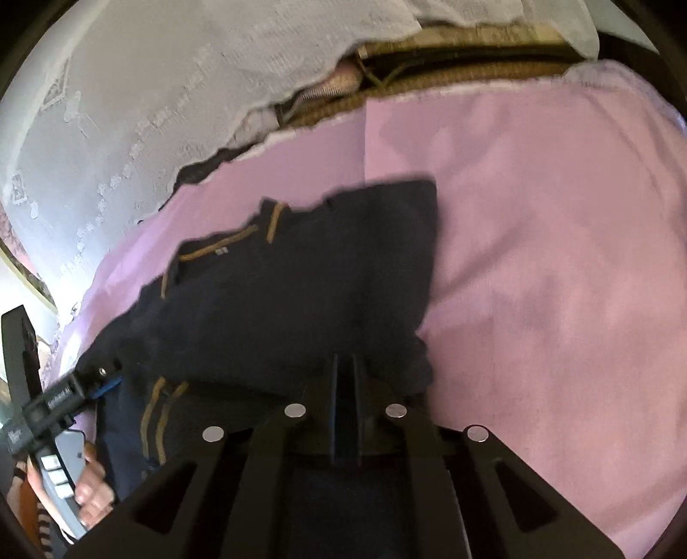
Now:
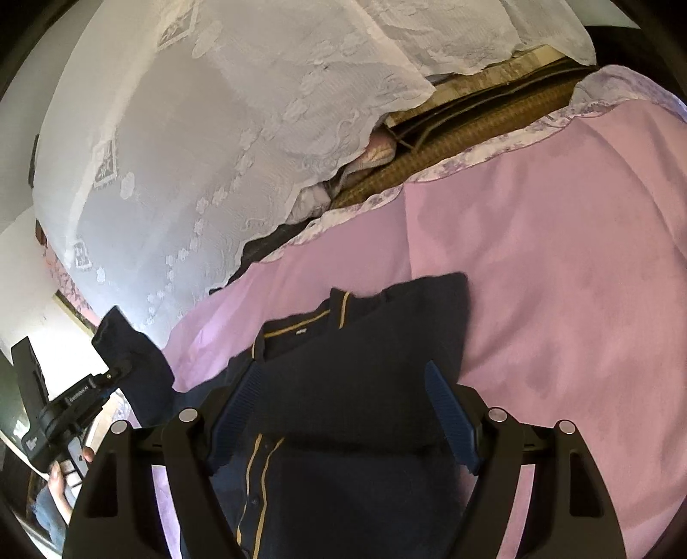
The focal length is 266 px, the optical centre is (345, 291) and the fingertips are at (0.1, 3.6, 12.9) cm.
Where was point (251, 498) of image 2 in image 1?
[149, 462]
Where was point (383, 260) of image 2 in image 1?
[331, 174]
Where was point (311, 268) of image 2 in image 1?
[244, 185]
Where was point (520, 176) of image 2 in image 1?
[504, 113]
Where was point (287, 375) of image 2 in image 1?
[198, 301]
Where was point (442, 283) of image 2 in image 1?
[404, 189]
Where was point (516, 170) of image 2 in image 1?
[499, 107]
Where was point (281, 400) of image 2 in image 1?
[187, 332]
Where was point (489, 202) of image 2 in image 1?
[466, 126]
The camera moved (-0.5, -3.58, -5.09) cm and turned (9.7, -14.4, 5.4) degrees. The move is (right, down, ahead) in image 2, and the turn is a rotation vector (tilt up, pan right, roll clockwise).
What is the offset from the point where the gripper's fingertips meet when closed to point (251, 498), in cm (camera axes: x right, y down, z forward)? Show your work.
Match in image 1: (149, 462)
Lens distortion: too large to triangulate
Estimated depth: about 17.0 cm
Right of the camera: about -8.3 cm
Down from the camera: about 18.3 cm
Offset = (right, down, depth) - fingertips = (-8.3, 18.3, 17.0) - (0.1, 3.6, 12.9) = (-8.4, 14.7, 4.1) cm
If I closed now, would that point be between the fingertips? no
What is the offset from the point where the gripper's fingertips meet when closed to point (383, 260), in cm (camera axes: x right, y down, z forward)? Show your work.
Match in image 1: (331, 174)
Lens distortion: too large to triangulate
Estimated depth: about 28.8 cm
Right of the camera = (x - centre x) * depth / focal length = (383 - 345) * 28.8 / 266 = 4.1 cm
Down from the camera = (y - centre y) * depth / focal length = (260 - 291) * 28.8 / 266 = -3.4 cm
Offset = (right, down, depth) - fingertips = (4.1, -3.4, 28.8) - (0.1, 3.6, 12.9) = (4.0, -7.0, 15.9) cm
If I closed now, would that point be between the fingertips? no
